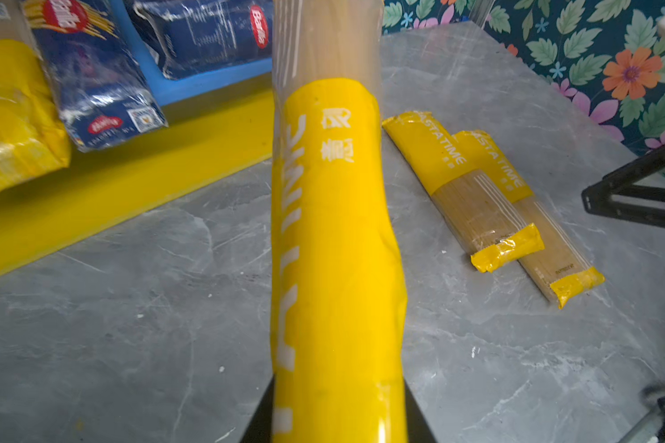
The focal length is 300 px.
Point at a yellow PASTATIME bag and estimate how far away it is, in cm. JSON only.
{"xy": [493, 232], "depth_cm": 37.7}
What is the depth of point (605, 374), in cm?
33.3
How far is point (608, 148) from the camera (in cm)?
54.5
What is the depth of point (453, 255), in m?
0.394
